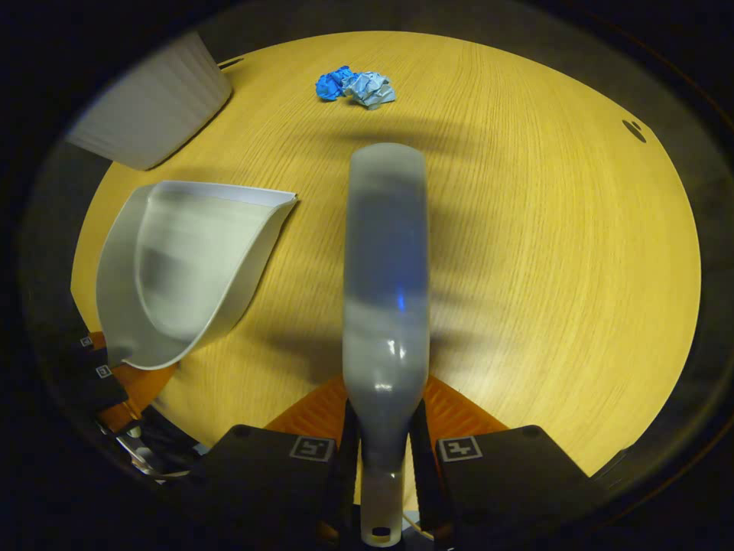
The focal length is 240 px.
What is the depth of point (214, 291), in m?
0.151
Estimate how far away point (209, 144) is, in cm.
16.7
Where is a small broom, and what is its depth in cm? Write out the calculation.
Location: (384, 283)
Endpoints: (342, 345), (429, 345)
Span in pixels = 429 - 342 = 87 px
Physical span ~ 3.7 cm
Distance = focal length * physical span / span in pixels = 240 * 3.7 / 87 = 10.2 cm
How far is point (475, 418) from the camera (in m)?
0.086
